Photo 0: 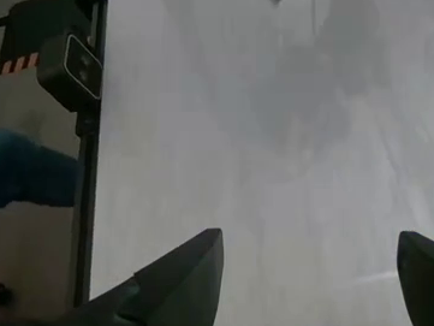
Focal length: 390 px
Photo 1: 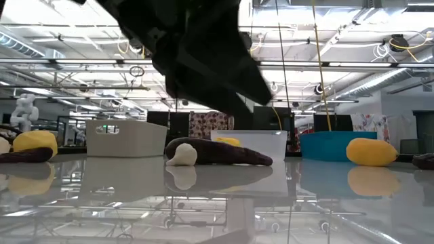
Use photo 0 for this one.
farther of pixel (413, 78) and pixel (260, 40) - pixel (260, 40)
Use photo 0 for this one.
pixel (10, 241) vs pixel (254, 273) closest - pixel (254, 273)
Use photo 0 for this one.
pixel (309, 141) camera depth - 10.8 inches
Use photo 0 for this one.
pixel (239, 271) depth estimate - 9.6 inches
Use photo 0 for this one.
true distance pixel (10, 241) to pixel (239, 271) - 50.5 inches
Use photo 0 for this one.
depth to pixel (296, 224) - 9.7 inches
